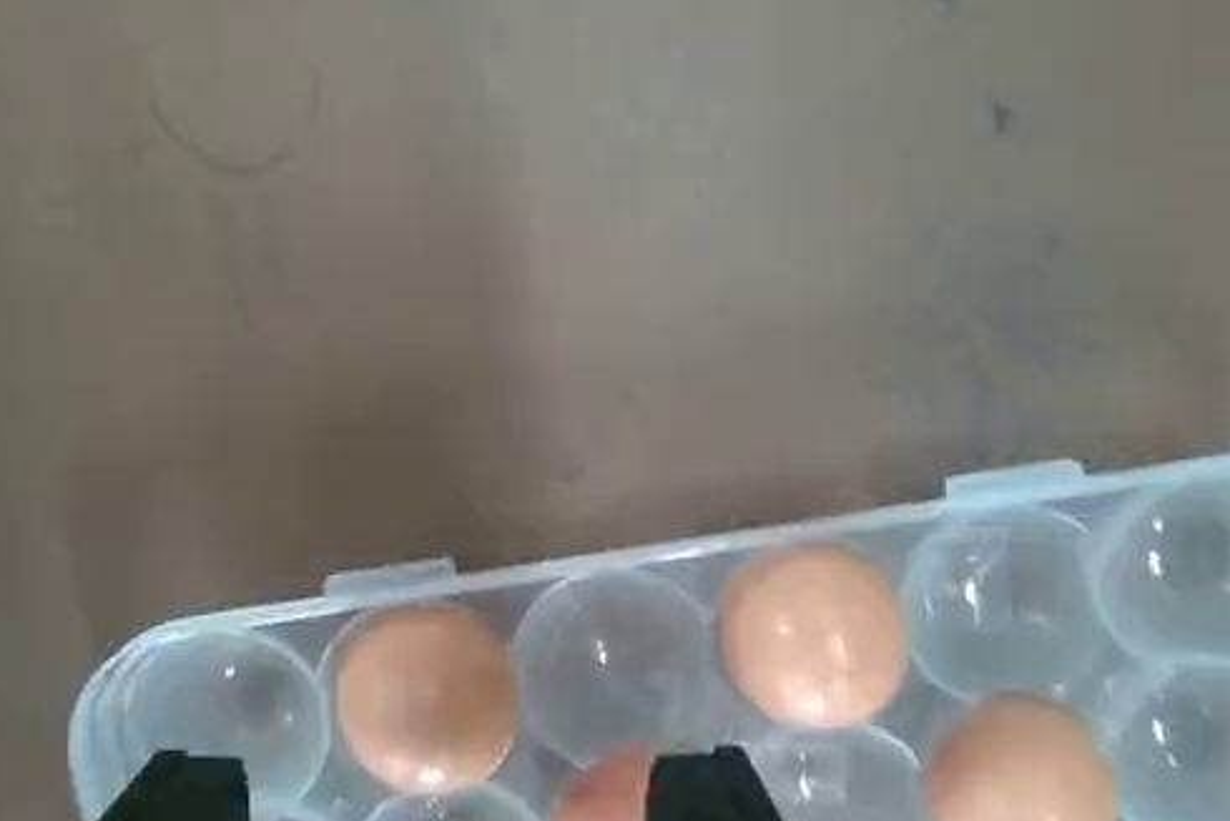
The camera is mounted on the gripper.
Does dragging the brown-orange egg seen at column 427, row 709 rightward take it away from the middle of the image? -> no
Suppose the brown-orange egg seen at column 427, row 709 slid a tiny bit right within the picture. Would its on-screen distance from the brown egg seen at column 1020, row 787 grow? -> no
